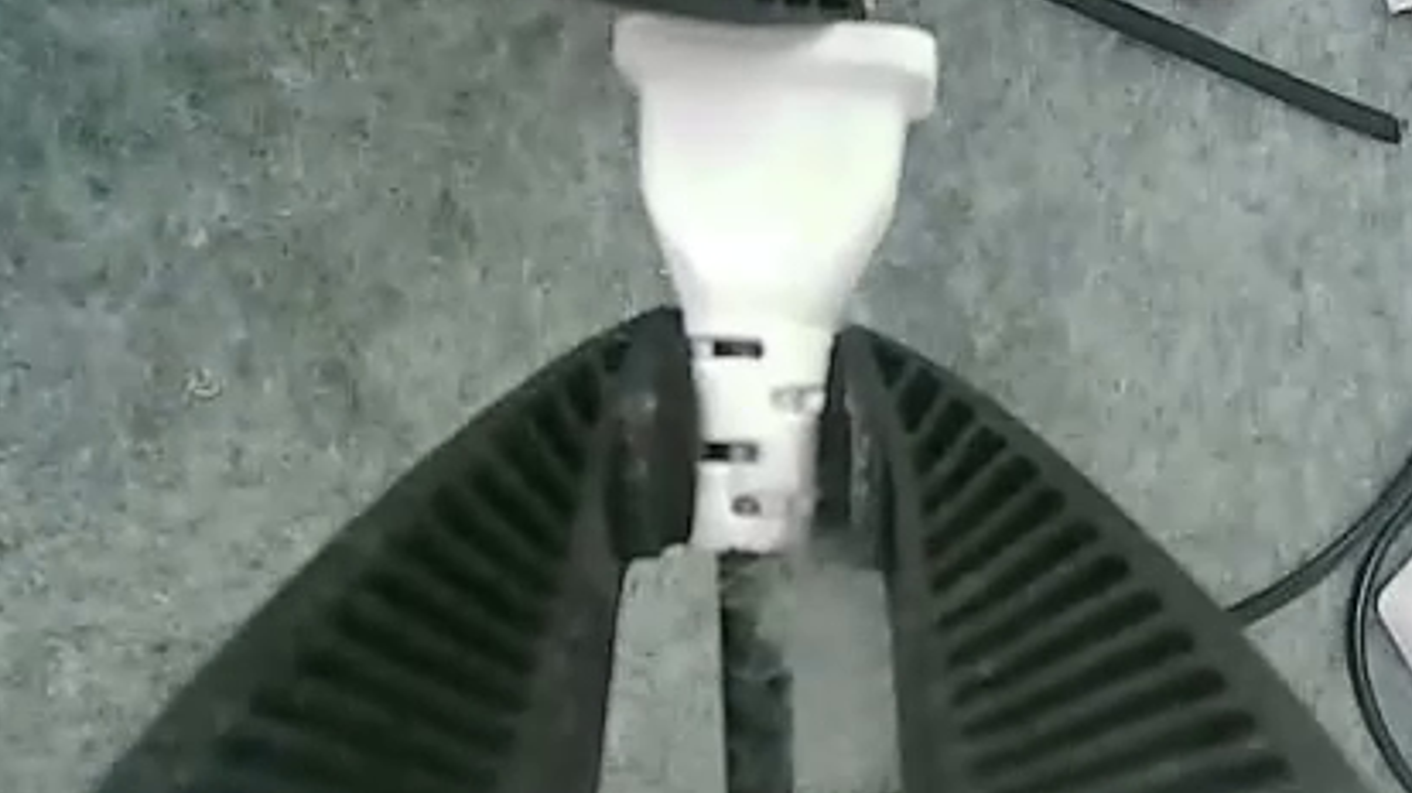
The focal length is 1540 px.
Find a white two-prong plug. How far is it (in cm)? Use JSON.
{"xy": [774, 162], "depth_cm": 13.7}
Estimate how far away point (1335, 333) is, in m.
0.311
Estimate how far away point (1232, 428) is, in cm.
30.2
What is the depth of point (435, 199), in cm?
24.8
